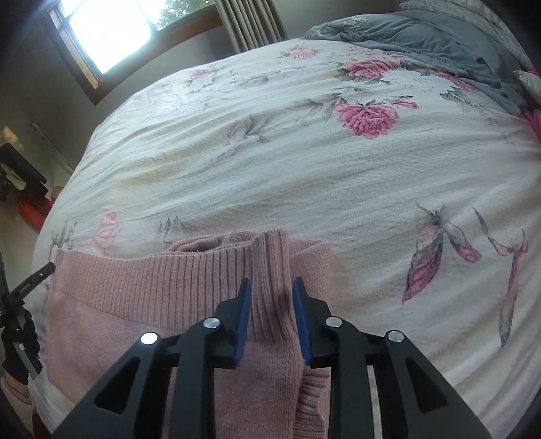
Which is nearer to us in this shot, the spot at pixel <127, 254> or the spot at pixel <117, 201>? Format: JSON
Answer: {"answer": "spot at pixel <127, 254>"}
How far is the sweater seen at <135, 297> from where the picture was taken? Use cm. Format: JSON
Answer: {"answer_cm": 17.9}
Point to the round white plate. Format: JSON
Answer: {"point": null}
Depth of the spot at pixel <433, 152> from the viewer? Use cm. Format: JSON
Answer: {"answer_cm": 15.7}
